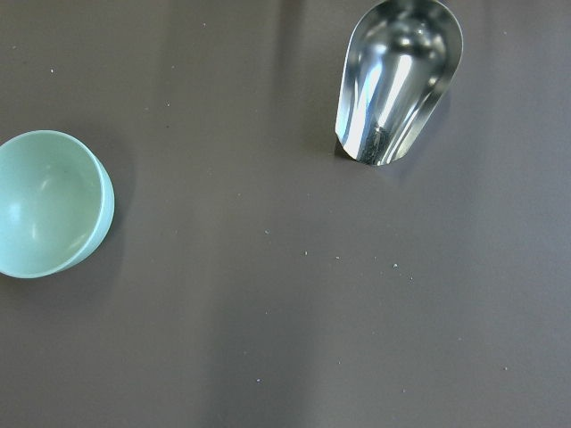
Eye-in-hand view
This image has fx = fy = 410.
Of the point at (128, 75) and the point at (430, 69), nearest the camera position is the point at (430, 69).
The point at (258, 22) is farther from the camera than the point at (417, 363) by 7cm.
The actual distance between the point at (417, 363) and the point at (326, 69) is close to 29cm.
Along the camera's viewing axis, the point at (326, 69) is 41cm out.
